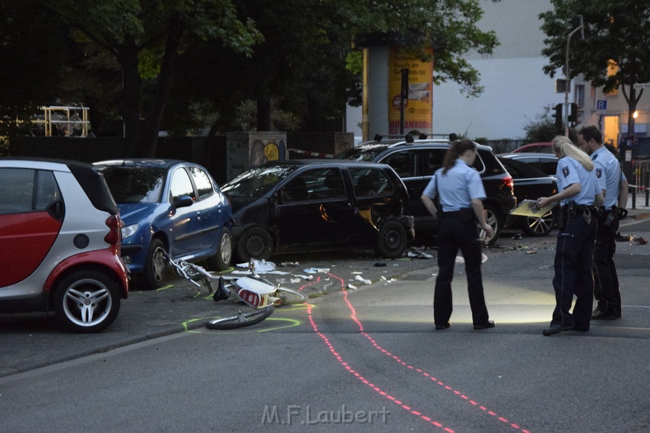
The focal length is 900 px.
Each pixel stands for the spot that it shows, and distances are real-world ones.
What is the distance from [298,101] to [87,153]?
292 inches

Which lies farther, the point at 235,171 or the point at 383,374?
the point at 235,171

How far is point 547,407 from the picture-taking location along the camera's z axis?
18.7ft

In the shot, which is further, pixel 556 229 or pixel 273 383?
pixel 556 229

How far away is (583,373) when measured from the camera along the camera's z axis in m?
6.62

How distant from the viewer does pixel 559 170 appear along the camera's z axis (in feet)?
26.2

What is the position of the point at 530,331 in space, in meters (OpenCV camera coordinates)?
(1.89, 1.05, 8.21)

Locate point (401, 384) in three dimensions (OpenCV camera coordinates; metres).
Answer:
(0.54, 1.19, 6.34)

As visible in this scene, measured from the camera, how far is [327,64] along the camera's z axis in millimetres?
34688

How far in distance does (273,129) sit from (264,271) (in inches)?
1332

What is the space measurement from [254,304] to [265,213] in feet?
12.2

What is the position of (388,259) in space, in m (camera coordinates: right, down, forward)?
(1.02, 0.69, 14.35)

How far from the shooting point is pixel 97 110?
44625 millimetres

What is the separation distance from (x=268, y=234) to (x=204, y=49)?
11023 millimetres

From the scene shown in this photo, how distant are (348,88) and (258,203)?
39324 mm

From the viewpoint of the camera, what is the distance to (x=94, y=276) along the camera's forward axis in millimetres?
8211

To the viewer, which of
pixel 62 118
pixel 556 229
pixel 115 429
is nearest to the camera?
pixel 115 429

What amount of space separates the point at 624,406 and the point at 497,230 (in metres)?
10.7

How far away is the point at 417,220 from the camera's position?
1561 cm

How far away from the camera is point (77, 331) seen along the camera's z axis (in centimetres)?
824

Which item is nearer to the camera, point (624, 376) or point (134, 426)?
point (134, 426)

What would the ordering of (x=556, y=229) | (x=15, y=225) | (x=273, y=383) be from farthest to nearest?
(x=556, y=229), (x=15, y=225), (x=273, y=383)

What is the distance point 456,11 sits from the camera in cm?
3186
